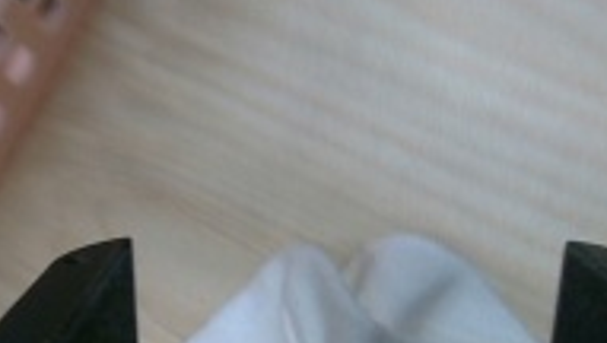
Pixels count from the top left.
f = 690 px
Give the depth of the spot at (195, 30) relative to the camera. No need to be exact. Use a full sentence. The picture puts the spot at (195, 30) at a depth of 19cm.
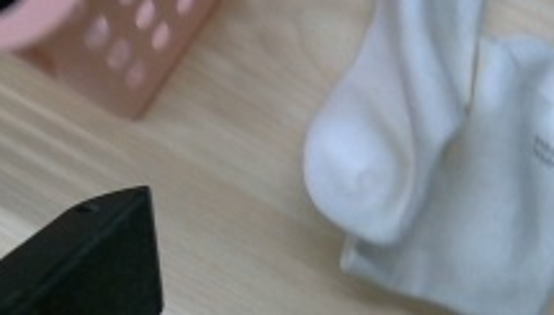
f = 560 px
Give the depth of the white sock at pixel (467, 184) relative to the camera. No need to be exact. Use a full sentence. The picture puts the white sock at pixel (467, 184) at a depth of 19cm.
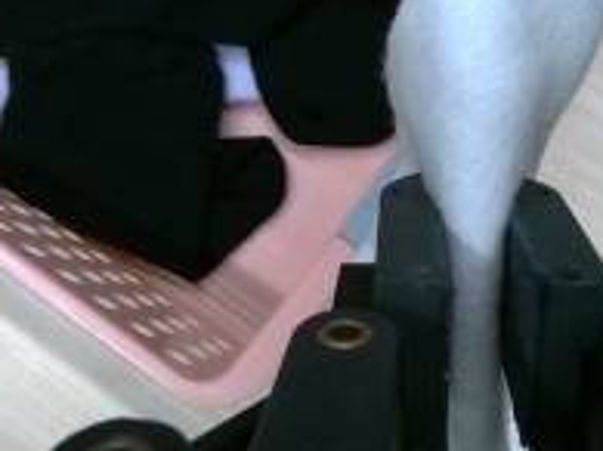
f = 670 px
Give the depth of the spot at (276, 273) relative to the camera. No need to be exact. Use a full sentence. The picture puts the spot at (276, 273) at a depth of 29cm.
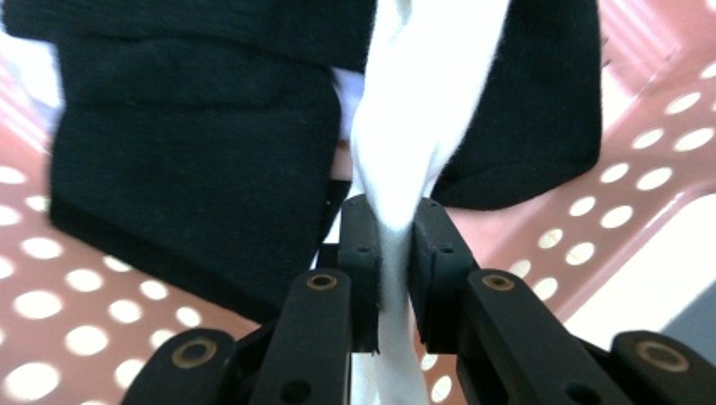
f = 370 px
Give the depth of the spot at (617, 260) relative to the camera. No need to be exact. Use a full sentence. The picture puts the spot at (617, 260) at a depth of 10cm.
